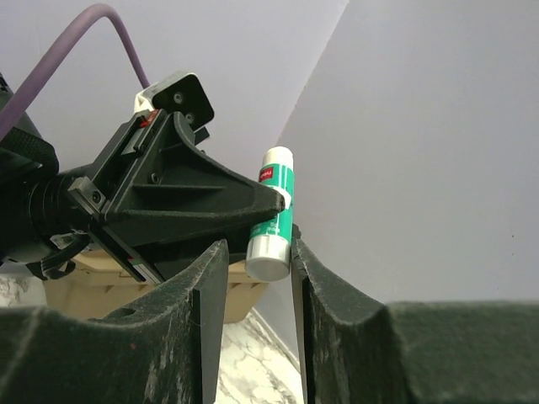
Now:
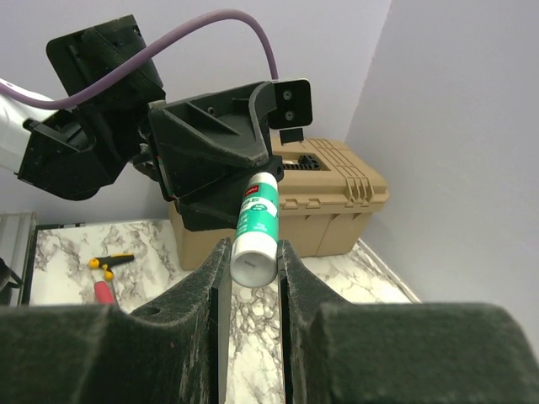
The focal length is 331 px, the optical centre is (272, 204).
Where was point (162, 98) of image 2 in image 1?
moved
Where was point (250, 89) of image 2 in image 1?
moved
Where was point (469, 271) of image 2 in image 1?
hidden
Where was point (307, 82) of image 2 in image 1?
moved
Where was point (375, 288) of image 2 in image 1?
[266, 358]
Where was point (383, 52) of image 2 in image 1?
[288, 136]
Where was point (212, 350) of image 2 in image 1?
on the gripper
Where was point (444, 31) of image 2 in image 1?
[340, 132]
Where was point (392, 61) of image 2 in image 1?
[296, 145]
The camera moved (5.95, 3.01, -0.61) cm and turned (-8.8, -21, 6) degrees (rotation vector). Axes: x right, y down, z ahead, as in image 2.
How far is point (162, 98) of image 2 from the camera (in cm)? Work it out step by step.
In image 1: it moved, so can't triangulate
Estimated depth: about 27.3 cm
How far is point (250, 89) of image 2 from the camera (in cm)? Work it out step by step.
In image 1: it moved, so can't triangulate
Estimated depth: about 24.1 cm
